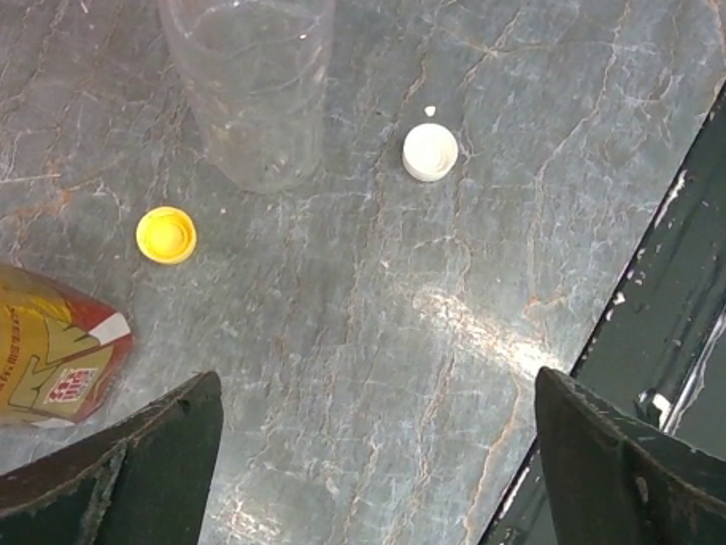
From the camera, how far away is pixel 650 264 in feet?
1.21

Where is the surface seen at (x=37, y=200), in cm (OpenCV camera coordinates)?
(-18.0, -3.9, 35.1)

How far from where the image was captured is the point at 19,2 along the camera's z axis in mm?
373

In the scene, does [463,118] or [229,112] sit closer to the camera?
[229,112]

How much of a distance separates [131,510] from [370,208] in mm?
281

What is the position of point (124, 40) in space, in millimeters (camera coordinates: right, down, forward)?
(-139, -135, 373)

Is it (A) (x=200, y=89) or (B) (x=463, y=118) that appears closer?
(A) (x=200, y=89)

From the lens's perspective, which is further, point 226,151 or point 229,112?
point 226,151

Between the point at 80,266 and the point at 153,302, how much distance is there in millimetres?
45

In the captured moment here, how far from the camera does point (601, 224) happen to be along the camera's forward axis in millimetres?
372

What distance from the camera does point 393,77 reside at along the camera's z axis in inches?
15.01

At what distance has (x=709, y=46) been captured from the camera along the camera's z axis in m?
0.40

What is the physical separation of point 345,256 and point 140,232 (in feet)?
0.37

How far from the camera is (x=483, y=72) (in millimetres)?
386

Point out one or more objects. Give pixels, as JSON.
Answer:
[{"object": "open clear bottle", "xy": [250, 67]}]

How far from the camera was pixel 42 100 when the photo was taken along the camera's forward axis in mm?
363

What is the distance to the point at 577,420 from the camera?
0.368ft

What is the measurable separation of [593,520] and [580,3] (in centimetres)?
38.1
